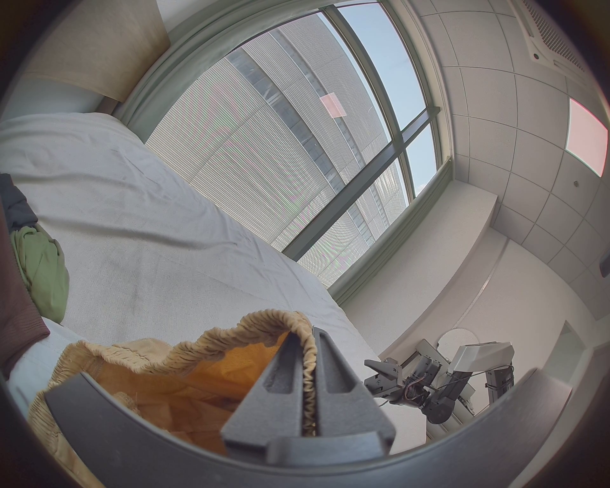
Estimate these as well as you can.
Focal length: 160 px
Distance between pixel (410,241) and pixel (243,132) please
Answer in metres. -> roughly 2.2 meters
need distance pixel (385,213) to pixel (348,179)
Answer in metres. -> roughly 0.7 meters
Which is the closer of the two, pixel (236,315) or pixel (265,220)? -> pixel (236,315)
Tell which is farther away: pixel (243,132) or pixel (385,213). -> pixel (385,213)
